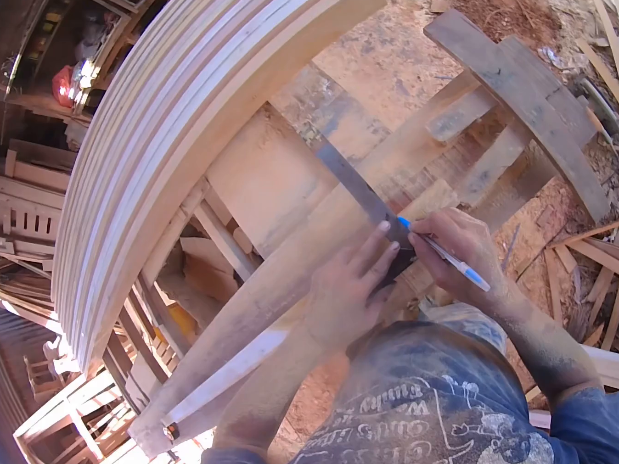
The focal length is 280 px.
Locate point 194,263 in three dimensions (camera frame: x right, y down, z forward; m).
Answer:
(-0.487, 0.125, 1.112)

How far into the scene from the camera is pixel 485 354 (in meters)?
0.31

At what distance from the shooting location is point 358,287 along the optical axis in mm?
335

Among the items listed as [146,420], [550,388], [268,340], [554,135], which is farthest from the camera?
[146,420]

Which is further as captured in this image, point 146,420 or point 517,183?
point 146,420

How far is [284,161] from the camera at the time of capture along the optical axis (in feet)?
1.84

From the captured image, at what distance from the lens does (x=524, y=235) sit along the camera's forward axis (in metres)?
0.99

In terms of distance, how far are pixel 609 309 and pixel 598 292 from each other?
5.75 inches

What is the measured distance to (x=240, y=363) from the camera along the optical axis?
0.48m

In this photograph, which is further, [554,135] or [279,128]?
[279,128]

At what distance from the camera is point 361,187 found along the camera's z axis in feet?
1.18

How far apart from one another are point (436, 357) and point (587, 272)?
119.6 cm

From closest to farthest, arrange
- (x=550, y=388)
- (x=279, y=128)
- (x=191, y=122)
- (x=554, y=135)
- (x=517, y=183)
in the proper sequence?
1. (x=550, y=388)
2. (x=554, y=135)
3. (x=517, y=183)
4. (x=191, y=122)
5. (x=279, y=128)

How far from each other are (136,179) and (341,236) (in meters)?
0.51

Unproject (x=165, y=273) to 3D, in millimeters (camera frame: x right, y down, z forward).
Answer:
(-617, 160, 1075)

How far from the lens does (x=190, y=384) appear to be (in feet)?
2.37

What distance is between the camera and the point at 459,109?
1.125 ft

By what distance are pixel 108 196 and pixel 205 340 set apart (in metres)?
0.49

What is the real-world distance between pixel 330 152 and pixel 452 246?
0.21 metres

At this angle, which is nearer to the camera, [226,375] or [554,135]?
[554,135]

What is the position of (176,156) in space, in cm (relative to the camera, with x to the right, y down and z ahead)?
(-27.1, -15.4, 51.2)

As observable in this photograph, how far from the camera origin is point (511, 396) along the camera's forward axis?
245 millimetres

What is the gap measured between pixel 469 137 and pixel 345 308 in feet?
1.05
